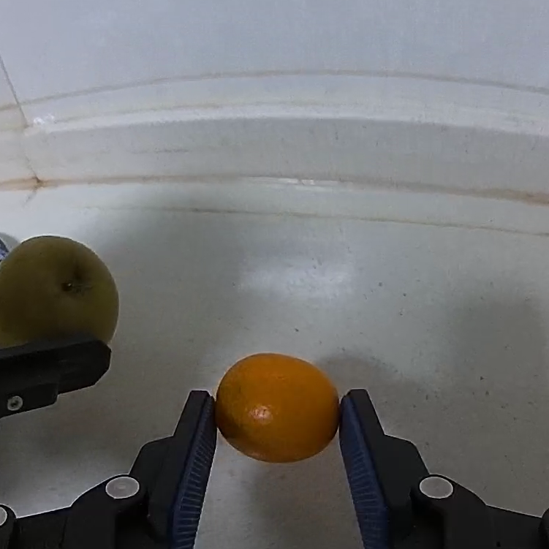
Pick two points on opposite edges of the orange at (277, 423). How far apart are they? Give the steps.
Physical size ≈ 3.0 cm
Endpoints: (277, 354), (277, 462)
Size in pixels = 462 - 354 = 108 px
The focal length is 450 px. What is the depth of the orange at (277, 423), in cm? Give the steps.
Distance = focal length × physical size / size in pixels = 450 × 3.0 / 108 = 12.5 cm
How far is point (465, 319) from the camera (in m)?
0.18
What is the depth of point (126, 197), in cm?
27.3
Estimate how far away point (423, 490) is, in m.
0.08
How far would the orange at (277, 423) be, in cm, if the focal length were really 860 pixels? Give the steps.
Distance = focal length × physical size / size in pixels = 860 × 3.0 / 108 = 23.9 cm
